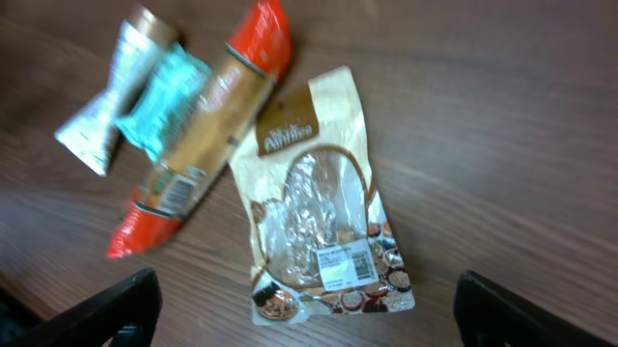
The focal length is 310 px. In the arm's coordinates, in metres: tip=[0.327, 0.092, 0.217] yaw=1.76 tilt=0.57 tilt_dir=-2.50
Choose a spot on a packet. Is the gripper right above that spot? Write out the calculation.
Packet: pixel (329, 270)
Spot straight below the gripper: (365, 227)
Error right in the image ≈ -0.031 m
Error up in the image ≈ -0.040 m
Image right, in the arm's axes = (cos(yaw), sin(yaw)) = (cos(1.76), sin(1.76)) = (-0.188, 0.982)
Image up, in the arm's axes = (-sin(yaw), cos(yaw)) = (-0.982, -0.188)
Move = error right × image right + error up × image up = -0.031 × (-0.188, 0.982) + (-0.040) × (-0.982, -0.188) = (0.045, -0.023) m
Target = tip + move = (0.327, 0.092) + (0.045, -0.023) = (0.372, 0.069) m
Distance to move = √(0.045² + (-0.023)²) = 0.051 m
Lined up (within 0.02 m)? 0.051 ≥ 0.02, so no
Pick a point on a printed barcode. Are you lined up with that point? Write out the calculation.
Printed barcode: pixel (359, 256)
Spot straight below the gripper: (365, 227)
Error right in the image ≈ -0.004 m
Error up in the image ≈ -0.027 m
Image right, in the arm's axes = (cos(yaw), sin(yaw)) = (cos(1.76), sin(1.76)) = (-0.188, 0.982)
Image up, in the arm's axes = (-sin(yaw), cos(yaw)) = (-0.982, -0.188)
Move = error right × image right + error up × image up = -0.004 × (-0.188, 0.982) + (-0.027) × (-0.982, -0.188) = (0.027, 0.001) m
Target = tip + move = (0.327, 0.092) + (0.027, 0.001) = (0.354, 0.093) m
Distance to move = √(0.027² + 0.001²) = 0.027 m
Lined up (within 0.02 m)? 0.027 ≥ 0.02, so no
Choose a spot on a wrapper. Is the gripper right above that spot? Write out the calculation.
Wrapper: pixel (87, 134)
Spot straight below the gripper: (365, 227)
Error right in the image ≈ -0.348 m
Error up in the image ≈ 0.102 m
Image right, in the arm's axes = (cos(yaw), sin(yaw)) = (cos(1.76), sin(1.76)) = (-0.188, 0.982)
Image up, in the arm's axes = (-sin(yaw), cos(yaw)) = (-0.982, -0.188)
Move = error right × image right + error up × image up = -0.348 × (-0.188, 0.982) + 0.102 × (-0.982, -0.188) = (-0.035, -0.361) m
Target = tip + move = (0.327, 0.092) + (-0.035, -0.361) = (0.292, -0.269) m
Distance to move = √((-0.035)² + (-0.361)²) = 0.363 m
Lined up (within 0.02 m)? 0.363 ≥ 0.02, so no
